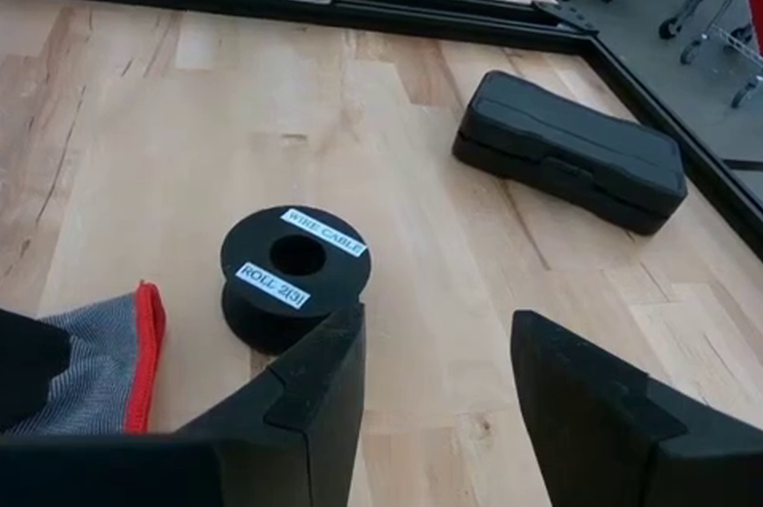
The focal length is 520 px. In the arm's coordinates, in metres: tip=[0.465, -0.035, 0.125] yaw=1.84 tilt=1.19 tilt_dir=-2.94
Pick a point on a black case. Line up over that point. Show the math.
Black case: at (569, 152)
Spot straight below the gripper: below the picture
Offset right in the picture ~ 0.121 m
Offset up in the picture ~ 0.226 m
Picture right, in the arm's axes = (cos(yaw), sin(yaw)) = (cos(1.84), sin(1.84)) = (-0.266, 0.964)
Picture up, in the arm's axes = (-sin(yaw), cos(yaw)) = (-0.964, -0.266)
Move = offset right * picture right + offset up * picture up = 0.121 * (-0.266, 0.964) + 0.226 * (-0.964, -0.266) = (-0.250, 0.057) m
Goal = tip + move = (0.465, -0.035) + (-0.250, 0.057) = (0.215, 0.022) m
Length of the move = sqrt((-0.250)**2 + 0.057**2) = 0.256 m
Lined up before moving (within 0.02 m)? 0.256 >= 0.02, so no
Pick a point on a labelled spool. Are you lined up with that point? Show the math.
Labelled spool: at (294, 276)
Spot straight below the gripper: below the picture
Offset right in the picture ~ -0.040 m
Offset up in the picture ~ 0.089 m
Picture right, in the arm's axes = (cos(yaw), sin(yaw)) = (cos(1.84), sin(1.84)) = (-0.266, 0.964)
Picture up, in the arm's axes = (-sin(yaw), cos(yaw)) = (-0.964, -0.266)
Move = offset right * picture right + offset up * picture up = -0.040 * (-0.266, 0.964) + 0.089 * (-0.964, -0.266) = (-0.075, -0.062) m
Goal = tip + move = (0.465, -0.035) + (-0.075, -0.062) = (0.390, -0.097) m
Length of the move = sqrt((-0.075)**2 + (-0.062)**2) = 0.097 m
Lined up (within 0.02 m)? 0.097 >= 0.02, so no
